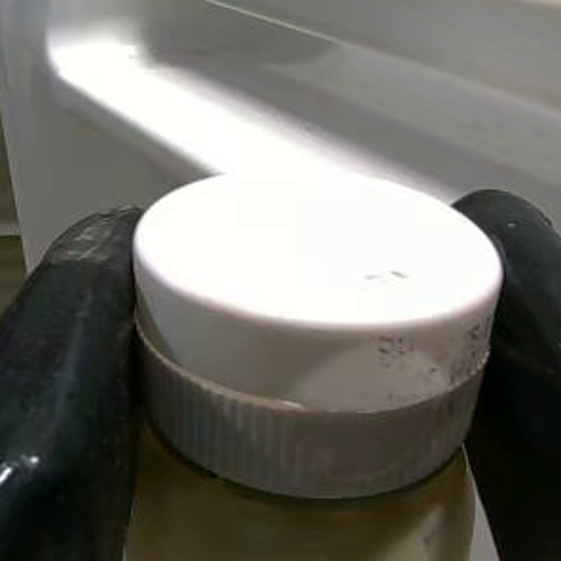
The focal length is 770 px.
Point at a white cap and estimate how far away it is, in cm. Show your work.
Pixel: (317, 309)
Opposite edges: (142, 339), (487, 332)
Span in pixels = √((487 − 142)² + (339 − 332)²) = 345 px
True span ≈ 3.2 cm
Depth = focal length × true span / span in pixels = 770 × 3.2 / 345 = 7.1 cm
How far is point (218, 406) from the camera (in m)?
0.068
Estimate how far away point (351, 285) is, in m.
0.069
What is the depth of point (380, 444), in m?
0.067
